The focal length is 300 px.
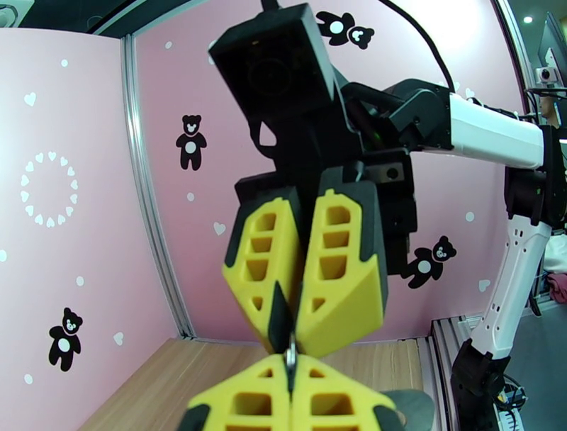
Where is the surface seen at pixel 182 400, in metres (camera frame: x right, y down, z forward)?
(-0.236, 0.389, 0.529)

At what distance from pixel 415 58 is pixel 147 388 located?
987 mm

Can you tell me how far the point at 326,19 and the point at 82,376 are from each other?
3.310 feet

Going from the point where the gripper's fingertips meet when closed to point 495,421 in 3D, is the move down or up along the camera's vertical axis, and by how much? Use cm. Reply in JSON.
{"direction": "down", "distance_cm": 27.6}

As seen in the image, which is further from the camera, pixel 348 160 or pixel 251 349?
pixel 251 349

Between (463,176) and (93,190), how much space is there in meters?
0.893

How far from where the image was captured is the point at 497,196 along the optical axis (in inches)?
21.88

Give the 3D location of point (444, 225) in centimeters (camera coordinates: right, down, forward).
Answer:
(35.1, 0.6, 61.0)

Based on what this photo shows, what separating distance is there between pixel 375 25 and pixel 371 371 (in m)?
0.754

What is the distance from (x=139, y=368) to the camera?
65.2cm

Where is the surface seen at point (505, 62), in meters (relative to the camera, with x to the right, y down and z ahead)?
(0.507, -0.376, 0.463)

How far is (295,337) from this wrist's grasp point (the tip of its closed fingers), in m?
0.012

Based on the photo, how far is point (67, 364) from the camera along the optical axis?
1.475 ft

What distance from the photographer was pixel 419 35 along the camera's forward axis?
1.686ft

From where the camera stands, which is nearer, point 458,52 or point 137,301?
point 458,52

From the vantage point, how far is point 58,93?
0.500 meters

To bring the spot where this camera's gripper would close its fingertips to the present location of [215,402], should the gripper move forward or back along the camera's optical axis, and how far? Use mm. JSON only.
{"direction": "back", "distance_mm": 29}

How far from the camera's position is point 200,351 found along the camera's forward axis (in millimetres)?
725

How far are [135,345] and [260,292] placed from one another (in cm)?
77.3

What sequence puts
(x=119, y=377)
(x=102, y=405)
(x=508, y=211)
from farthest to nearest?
(x=119, y=377) > (x=102, y=405) > (x=508, y=211)

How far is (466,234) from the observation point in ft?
1.964

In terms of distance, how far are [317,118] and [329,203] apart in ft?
0.171

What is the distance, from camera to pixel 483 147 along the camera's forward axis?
9.29 inches

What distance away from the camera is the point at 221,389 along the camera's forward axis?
0.221 ft

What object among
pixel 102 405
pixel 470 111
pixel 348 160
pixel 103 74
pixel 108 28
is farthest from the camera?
pixel 108 28

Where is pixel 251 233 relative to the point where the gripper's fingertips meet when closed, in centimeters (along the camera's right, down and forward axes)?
(-1.8, -4.4, 3.3)
